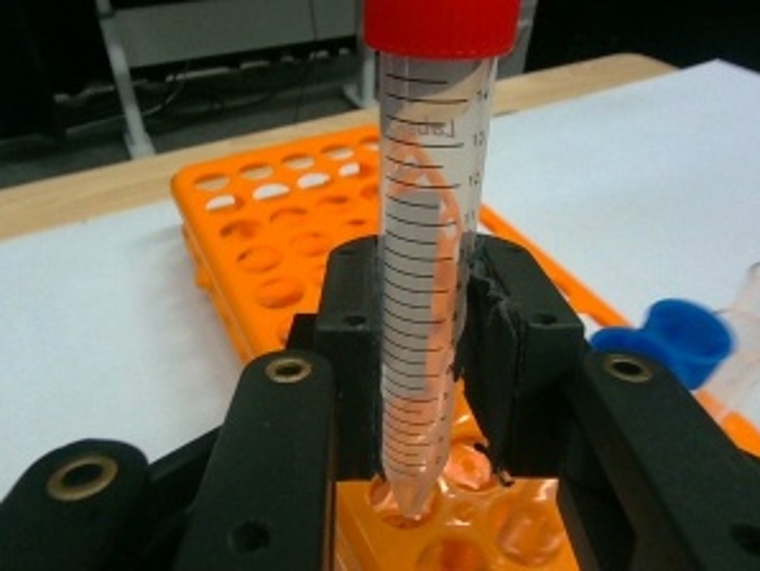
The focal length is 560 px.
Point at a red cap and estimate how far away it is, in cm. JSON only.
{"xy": [442, 3], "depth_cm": 5.9}
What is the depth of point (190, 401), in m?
0.23
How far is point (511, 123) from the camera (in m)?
0.43
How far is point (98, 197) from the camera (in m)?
0.36
